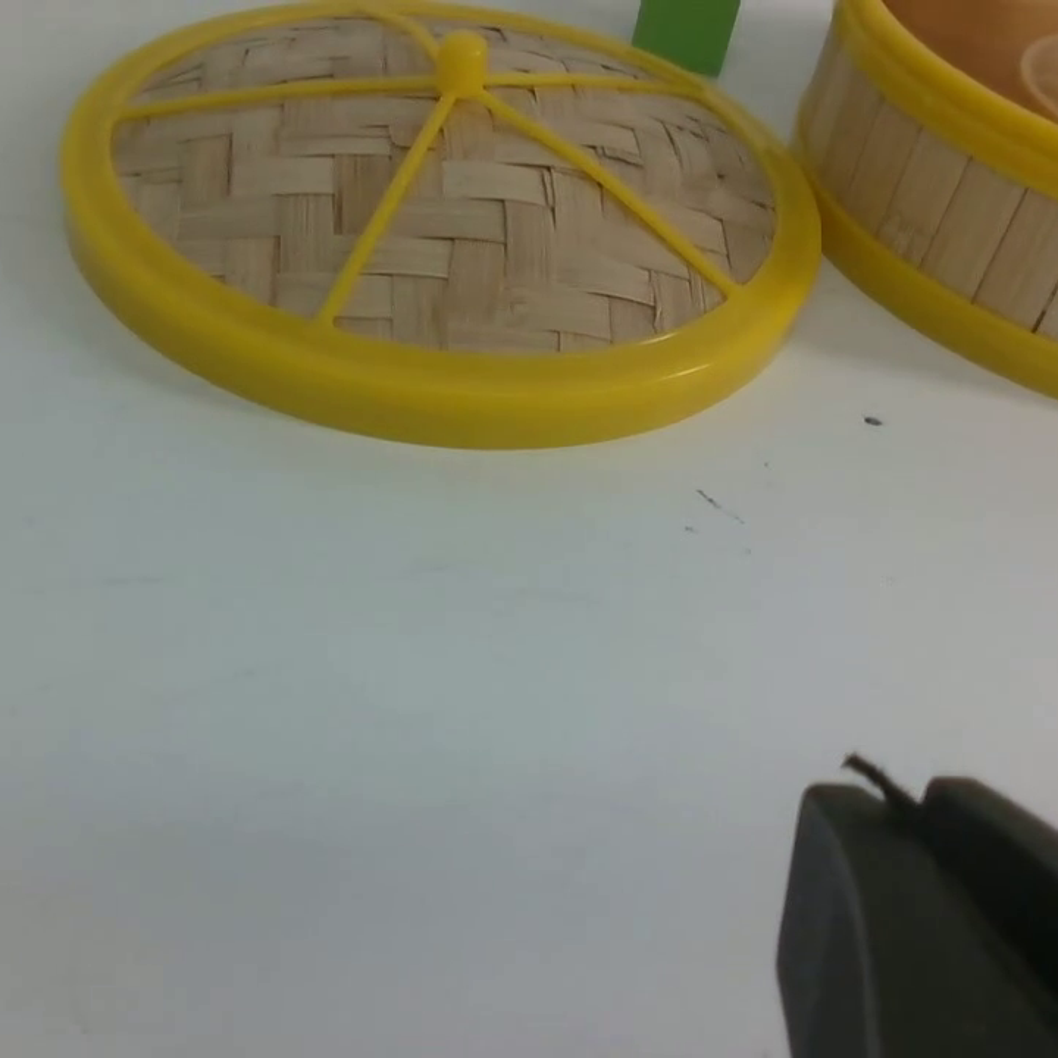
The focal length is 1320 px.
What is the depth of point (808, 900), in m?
0.113
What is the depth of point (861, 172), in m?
0.392
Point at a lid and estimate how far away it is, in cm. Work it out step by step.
Pixel: (443, 222)
Edges: (64, 171), (812, 277)
Size in the image = sqrt((812 - 64)^2 + (277 - 171)^2) = 755 px
True size ≈ 20.8 cm
Distance from the camera = focal length * true size / size in the image = 1320 * 20.8 / 755 = 36.4 cm
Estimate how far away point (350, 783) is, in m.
0.253
